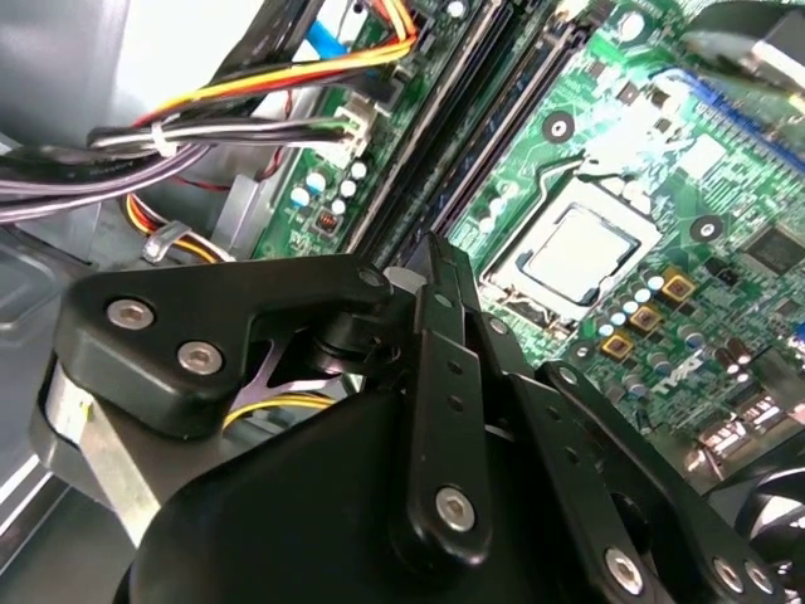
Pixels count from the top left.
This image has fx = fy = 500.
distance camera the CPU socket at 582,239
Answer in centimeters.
approximately 20.2 cm

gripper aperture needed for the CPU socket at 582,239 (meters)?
approximately 0.055 m

